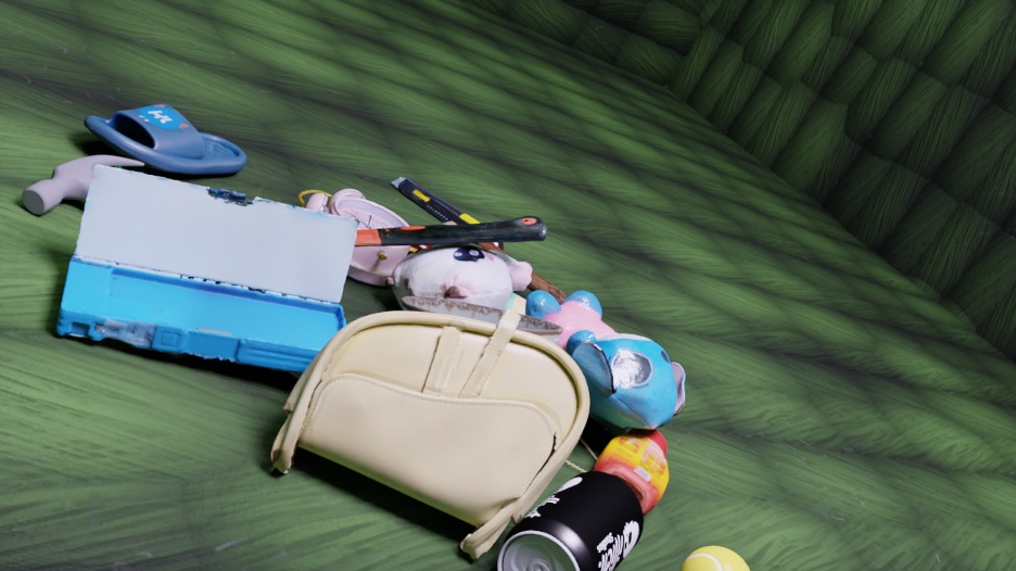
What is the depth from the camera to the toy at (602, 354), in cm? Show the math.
Edge pixels: (536, 289), (668, 422)
Real size across the view ≈ 19.8 cm
Size in the image = √((668 - 536)² + (422 - 289)²) = 187 px
Focal length ≈ 1000 px
Distance from the camera = focal length × real size / size in the image = 1000 × 19.8 / 187 = 105.9 cm
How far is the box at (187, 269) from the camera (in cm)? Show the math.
Edge pixels: (66, 271), (345, 321)
Real size across the view ≈ 24.5 cm
Size in the image = √((345 - 66)² + (321 - 271)²) = 283 px
Distance from the camera = focal length × real size / size in the image = 1000 × 24.5 / 283 = 86.6 cm
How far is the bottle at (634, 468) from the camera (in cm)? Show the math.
Edge pixels: (609, 441), (665, 490)
Real size across the view ≈ 7.6 cm
Size in the image = √((665 - 609)² + (490 - 441)²) = 74 px
Distance from the camera = focal length × real size / size in the image = 1000 × 7.6 / 74 = 102.7 cm
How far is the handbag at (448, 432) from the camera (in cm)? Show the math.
Edge pixels: (315, 356), (563, 466)
Real size across the view ≈ 22.2 cm
Size in the image = √((563 - 315)² + (466 - 356)²) = 271 px
Distance from the camera = focal length × real size / size in the image = 1000 × 22.2 / 271 = 81.9 cm
